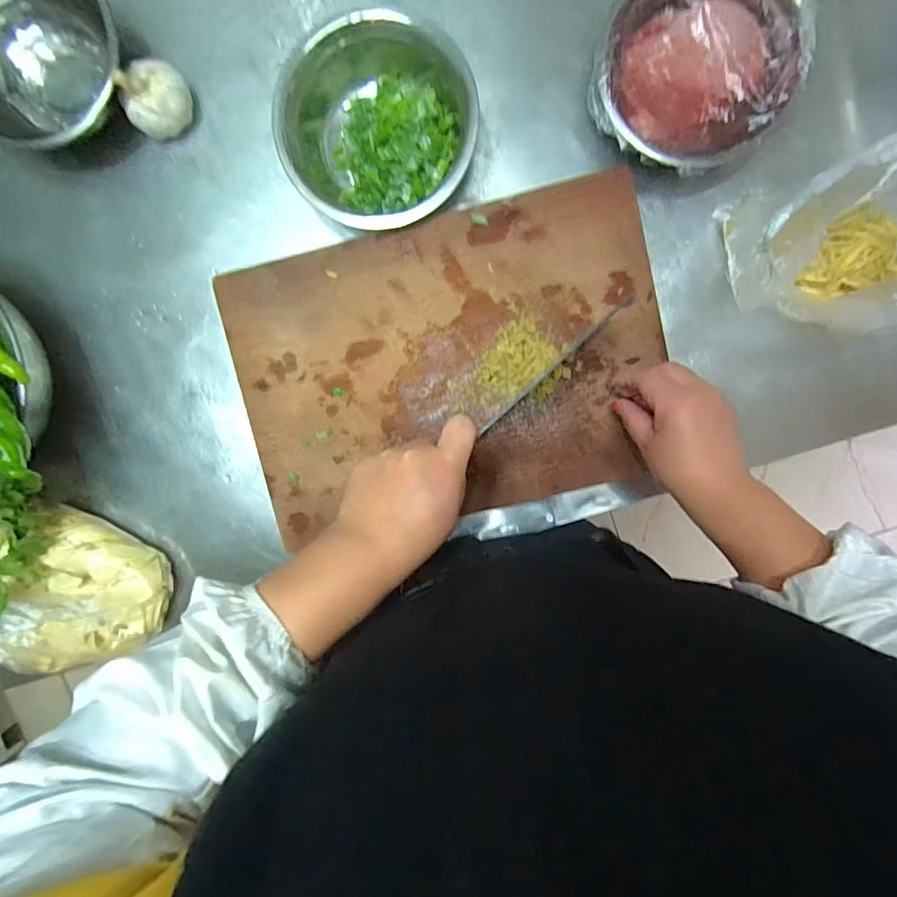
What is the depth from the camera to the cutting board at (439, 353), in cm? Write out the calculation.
Edges: (251, 433), (662, 324)
Actual size across the view ≈ 40.4 cm
Apparent size = √((662 − 251)² + (433 − 324)²) = 425 px
Focal length ≈ 500 px
Distance = focal length × actual size / apparent size = 500 × 40.4 / 425 = 47.5 cm
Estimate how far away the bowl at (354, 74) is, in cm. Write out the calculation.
Edges: (375, 8), (375, 232)
Actual size across the view ≈ 20.0 cm
Apparent size = 232 − 8 = 224 px
Distance = focal length × actual size / apparent size = 500 × 20.0 / 224 = 44.6 cm
